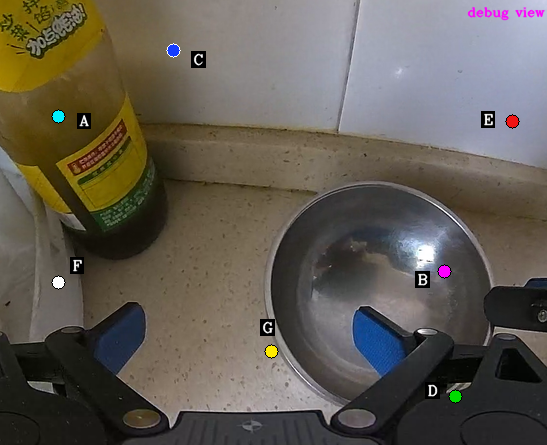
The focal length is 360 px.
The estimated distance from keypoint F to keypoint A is 9.3 centimetres.
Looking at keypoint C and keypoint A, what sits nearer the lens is keypoint A.
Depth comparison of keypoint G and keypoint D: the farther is keypoint G.
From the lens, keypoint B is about 18.2 centimetres away.
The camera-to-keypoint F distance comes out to 16.9 centimetres.
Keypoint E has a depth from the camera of 19.3 centimetres.
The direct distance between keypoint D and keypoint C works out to 20.0 centimetres.
